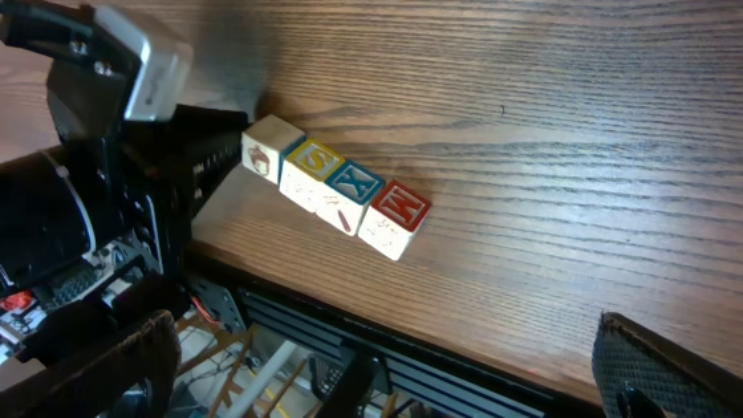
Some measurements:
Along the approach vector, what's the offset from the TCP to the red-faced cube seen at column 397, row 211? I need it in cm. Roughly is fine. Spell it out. fifteen centimetres
